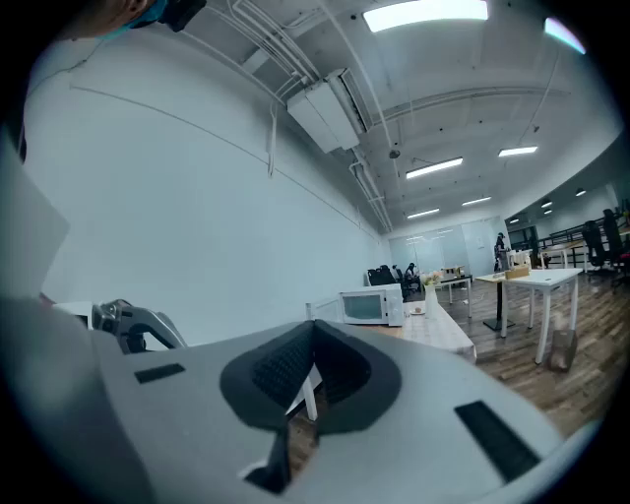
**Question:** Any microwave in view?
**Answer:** yes

